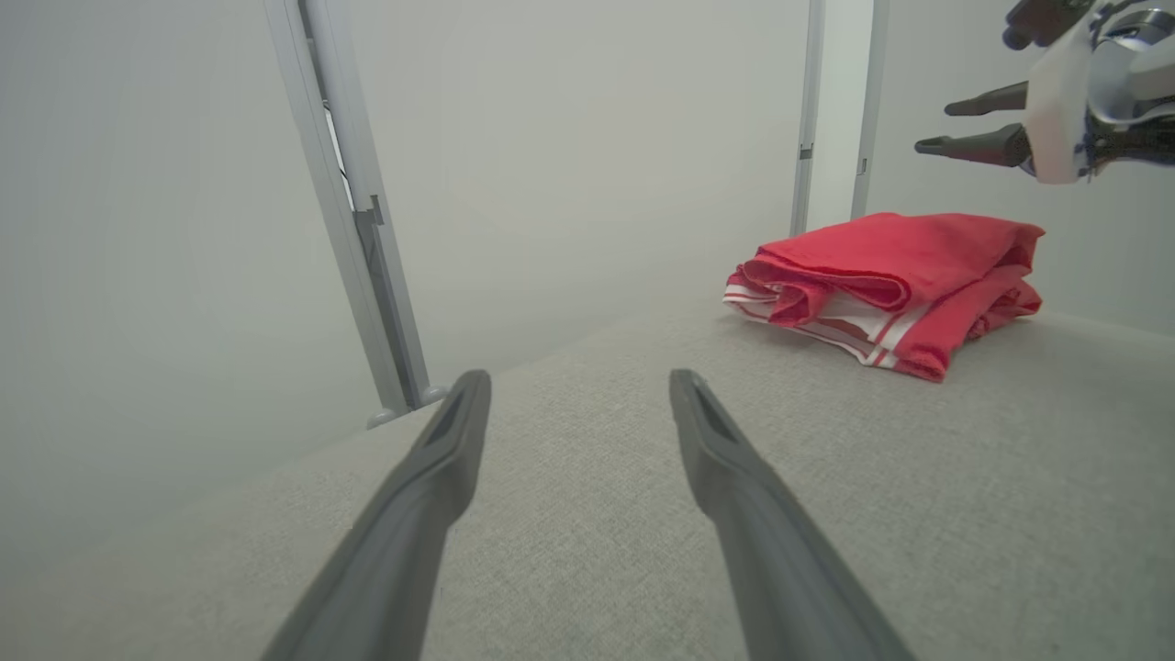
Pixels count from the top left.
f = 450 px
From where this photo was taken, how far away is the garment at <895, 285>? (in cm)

29.2 cm

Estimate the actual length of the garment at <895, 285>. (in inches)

10.2 in

